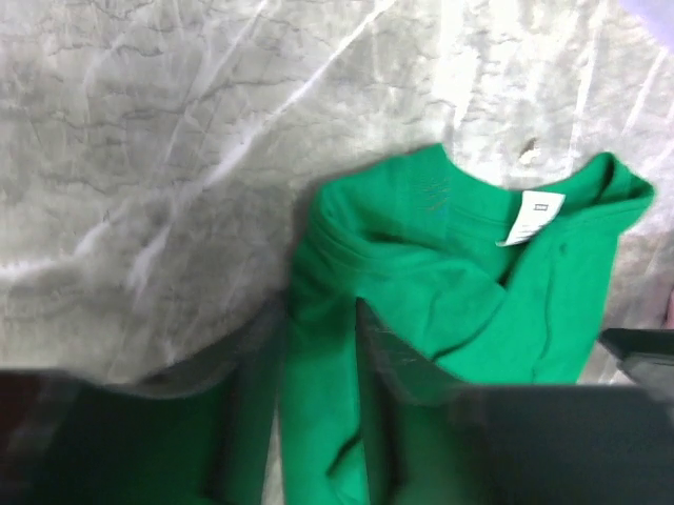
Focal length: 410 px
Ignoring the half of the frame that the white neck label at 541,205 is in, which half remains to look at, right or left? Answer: Left.
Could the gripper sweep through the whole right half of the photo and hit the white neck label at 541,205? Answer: Yes.
